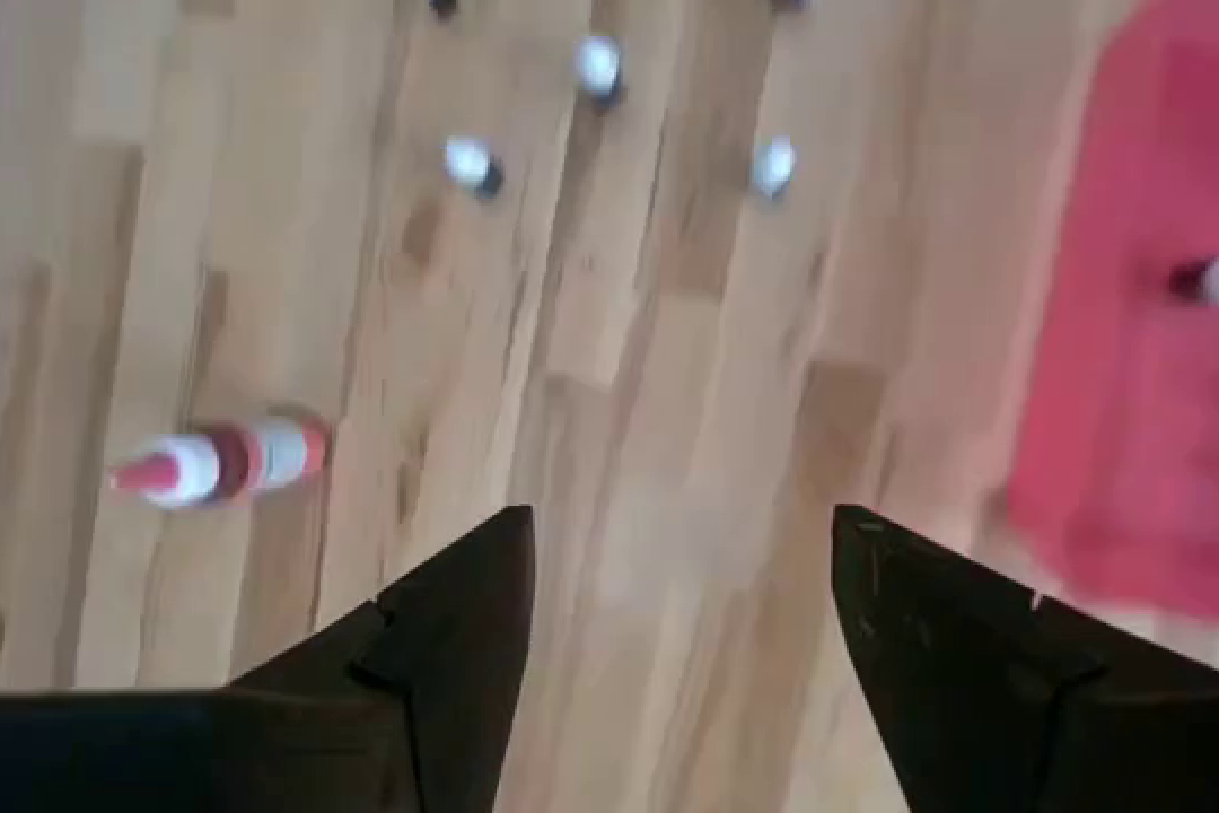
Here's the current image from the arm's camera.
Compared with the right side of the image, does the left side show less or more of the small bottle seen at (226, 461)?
more
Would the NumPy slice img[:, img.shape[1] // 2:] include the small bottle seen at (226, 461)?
no
